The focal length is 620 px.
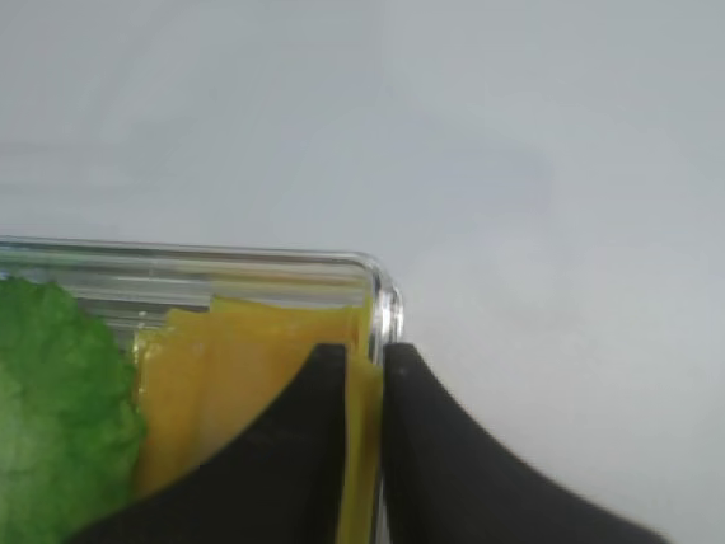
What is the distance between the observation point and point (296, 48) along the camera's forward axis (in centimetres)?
24.5

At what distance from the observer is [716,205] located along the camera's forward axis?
201 millimetres

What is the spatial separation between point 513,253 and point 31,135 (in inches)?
7.99

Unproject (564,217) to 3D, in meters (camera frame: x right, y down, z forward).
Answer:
(0.068, -0.018, 0.210)

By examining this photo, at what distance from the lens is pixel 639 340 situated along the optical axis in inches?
7.79

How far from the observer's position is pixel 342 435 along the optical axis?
11.2 centimetres

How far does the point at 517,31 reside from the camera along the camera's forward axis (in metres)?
0.228

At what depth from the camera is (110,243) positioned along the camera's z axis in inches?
9.41

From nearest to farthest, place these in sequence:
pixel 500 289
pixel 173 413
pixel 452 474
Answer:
pixel 452 474
pixel 173 413
pixel 500 289

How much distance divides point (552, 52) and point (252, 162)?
0.118m

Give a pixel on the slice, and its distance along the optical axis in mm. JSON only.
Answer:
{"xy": [229, 373], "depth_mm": 188}

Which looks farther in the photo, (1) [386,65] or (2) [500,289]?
(1) [386,65]

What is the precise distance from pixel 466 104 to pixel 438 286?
0.068 meters

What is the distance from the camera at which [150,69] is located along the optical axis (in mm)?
257

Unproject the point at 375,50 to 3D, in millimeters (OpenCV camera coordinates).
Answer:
(5, -85, 238)

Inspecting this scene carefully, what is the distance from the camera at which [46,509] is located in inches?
7.46

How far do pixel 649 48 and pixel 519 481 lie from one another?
0.196 m

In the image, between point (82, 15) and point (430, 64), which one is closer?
point (430, 64)
